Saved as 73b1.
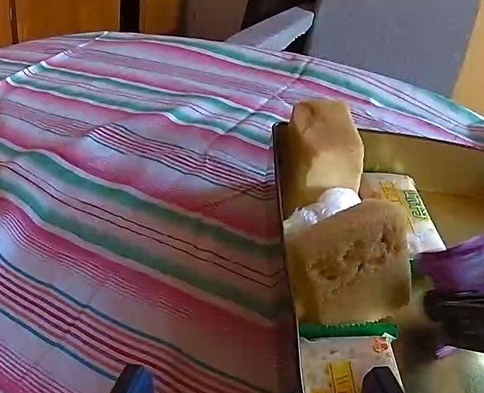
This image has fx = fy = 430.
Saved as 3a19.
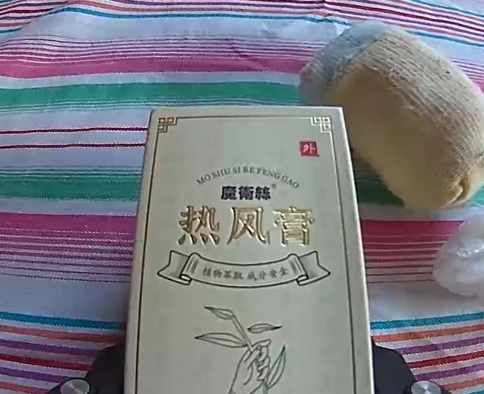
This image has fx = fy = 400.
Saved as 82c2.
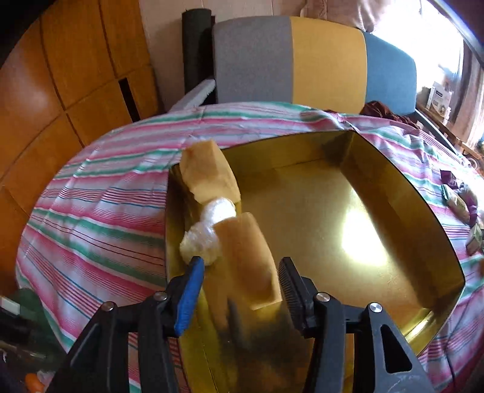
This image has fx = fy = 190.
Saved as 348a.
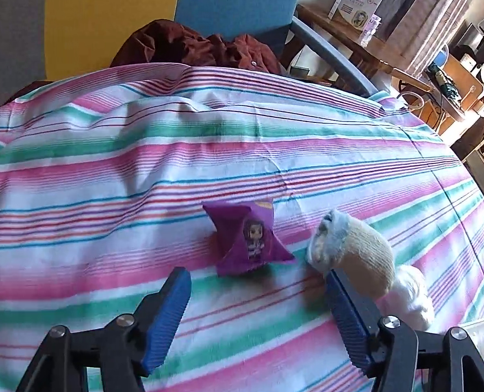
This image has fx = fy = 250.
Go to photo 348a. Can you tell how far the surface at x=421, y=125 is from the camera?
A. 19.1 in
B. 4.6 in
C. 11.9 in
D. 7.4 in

A.

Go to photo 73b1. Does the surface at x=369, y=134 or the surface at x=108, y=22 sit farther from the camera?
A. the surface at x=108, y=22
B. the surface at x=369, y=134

A.

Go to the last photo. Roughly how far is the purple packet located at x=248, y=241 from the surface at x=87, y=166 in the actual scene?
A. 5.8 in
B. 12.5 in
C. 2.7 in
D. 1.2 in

A.

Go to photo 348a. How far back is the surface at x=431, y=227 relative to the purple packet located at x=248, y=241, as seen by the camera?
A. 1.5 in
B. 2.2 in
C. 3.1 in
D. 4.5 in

D.

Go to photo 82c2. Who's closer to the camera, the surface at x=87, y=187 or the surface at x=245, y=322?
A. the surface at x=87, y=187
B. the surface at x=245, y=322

B.

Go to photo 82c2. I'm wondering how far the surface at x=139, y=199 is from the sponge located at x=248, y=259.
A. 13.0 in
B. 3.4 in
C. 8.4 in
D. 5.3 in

C.

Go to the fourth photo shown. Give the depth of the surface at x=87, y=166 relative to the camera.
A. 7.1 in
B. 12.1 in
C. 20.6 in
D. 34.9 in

A.

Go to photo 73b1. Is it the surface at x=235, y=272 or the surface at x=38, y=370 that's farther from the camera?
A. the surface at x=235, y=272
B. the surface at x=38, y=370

A.

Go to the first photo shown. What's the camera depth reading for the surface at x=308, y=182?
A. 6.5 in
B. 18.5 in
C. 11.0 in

C.

